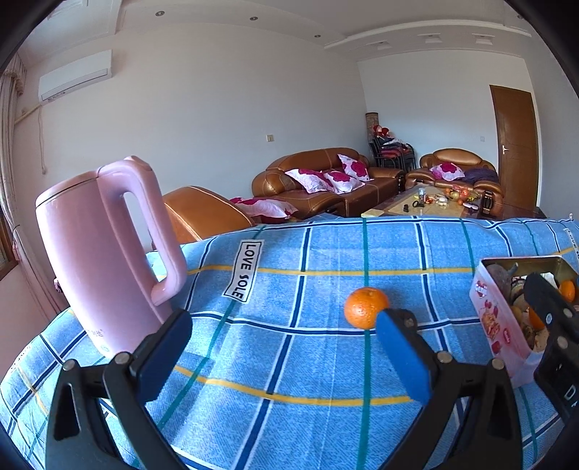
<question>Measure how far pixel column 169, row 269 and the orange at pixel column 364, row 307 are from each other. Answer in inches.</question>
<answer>8.0</answer>
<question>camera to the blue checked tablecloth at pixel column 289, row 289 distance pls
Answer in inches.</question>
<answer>10.5</answer>
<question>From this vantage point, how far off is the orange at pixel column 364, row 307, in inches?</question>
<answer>7.6</answer>
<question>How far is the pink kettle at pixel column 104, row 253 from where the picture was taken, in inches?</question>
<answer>6.9</answer>
